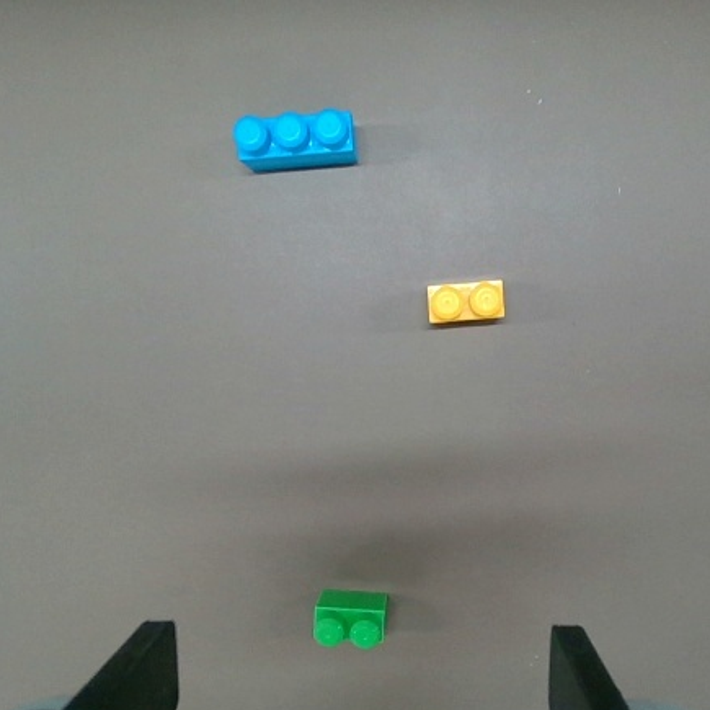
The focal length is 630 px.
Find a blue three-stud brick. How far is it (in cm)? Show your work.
Pixel: (294, 139)
Edge pixels: (236, 146), (353, 135)
Apparent span = √((353 - 236)² + (146 - 135)²) = 118 px
Real span ≈ 9.3 cm
Distance from the camera = focal length · real span / apparent span = 630 · 9.3 / 118 = 49.7 cm
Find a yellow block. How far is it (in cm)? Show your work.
Pixel: (454, 302)
Edge pixels: (427, 305), (504, 299)
Apparent span = √((504 - 427)² + (305 - 299)²) = 77 px
Real span ≈ 6.3 cm
Distance from the camera = focal length · real span / apparent span = 630 · 6.3 / 77 = 51.5 cm
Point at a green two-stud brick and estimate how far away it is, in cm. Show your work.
Pixel: (353, 616)
Edge pixels: (314, 617), (385, 621)
Apparent span = √((385 - 314)² + (621 - 617)²) = 71 px
Real span ≈ 6.4 cm
Distance from the camera = focal length · real span / apparent span = 630 · 6.4 / 71 = 56.8 cm
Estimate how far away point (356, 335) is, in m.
0.568
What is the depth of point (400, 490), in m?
0.586
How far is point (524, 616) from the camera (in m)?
0.600
